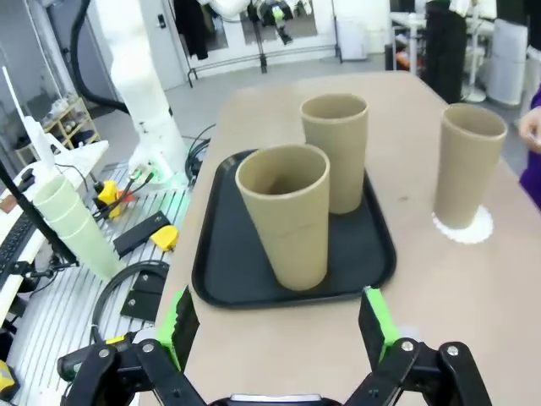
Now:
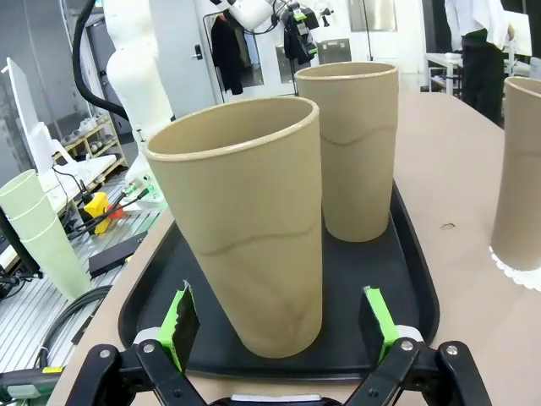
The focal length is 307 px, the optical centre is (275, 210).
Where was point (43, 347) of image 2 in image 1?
[93, 324]
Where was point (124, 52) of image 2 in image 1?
[125, 58]
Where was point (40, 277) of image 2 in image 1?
[77, 265]
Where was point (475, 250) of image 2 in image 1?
[421, 216]
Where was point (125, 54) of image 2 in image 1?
[126, 60]
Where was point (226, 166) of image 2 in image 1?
[295, 201]
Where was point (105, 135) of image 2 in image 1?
[76, 114]
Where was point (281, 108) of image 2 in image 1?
[304, 151]
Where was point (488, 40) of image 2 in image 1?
[451, 7]
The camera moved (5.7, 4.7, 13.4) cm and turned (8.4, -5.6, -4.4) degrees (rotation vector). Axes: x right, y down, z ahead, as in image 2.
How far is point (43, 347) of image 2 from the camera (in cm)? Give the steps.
Same point in image 1: (93, 324)
Lens distortion: too large to triangulate
Depth by eye ≈ 37.7 cm
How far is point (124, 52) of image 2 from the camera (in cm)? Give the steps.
Same point in image 1: (125, 58)
Lens distortion: too large to triangulate
Depth by eye ≈ 53.8 cm
